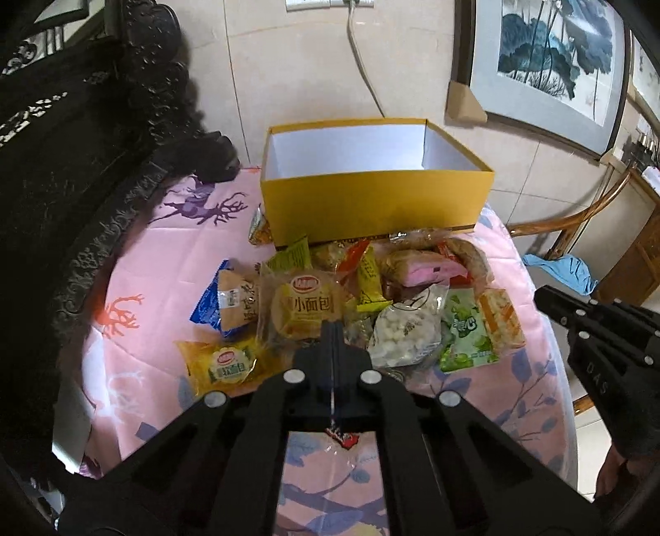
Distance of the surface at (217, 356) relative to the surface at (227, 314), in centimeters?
4.9 cm
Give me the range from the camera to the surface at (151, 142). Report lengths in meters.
0.425 m
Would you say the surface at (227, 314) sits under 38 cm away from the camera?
Yes
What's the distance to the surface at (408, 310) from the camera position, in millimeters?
224 mm
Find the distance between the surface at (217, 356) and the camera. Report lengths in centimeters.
21.7 cm
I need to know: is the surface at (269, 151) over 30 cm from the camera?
Yes
